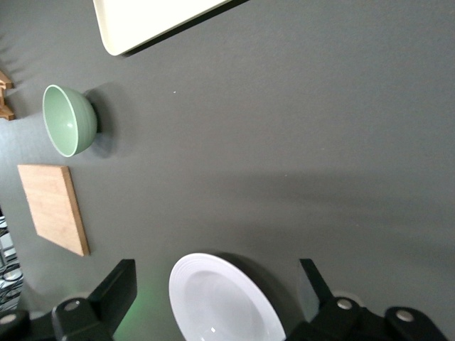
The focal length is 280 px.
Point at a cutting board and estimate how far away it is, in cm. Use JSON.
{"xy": [47, 184], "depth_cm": 73.9}
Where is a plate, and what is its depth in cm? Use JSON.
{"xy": [218, 305], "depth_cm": 43.1}
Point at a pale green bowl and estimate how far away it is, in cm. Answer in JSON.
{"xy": [59, 101], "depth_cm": 53.9}
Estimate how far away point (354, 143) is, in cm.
26.8
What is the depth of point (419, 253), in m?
0.26
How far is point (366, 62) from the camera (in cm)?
24.6
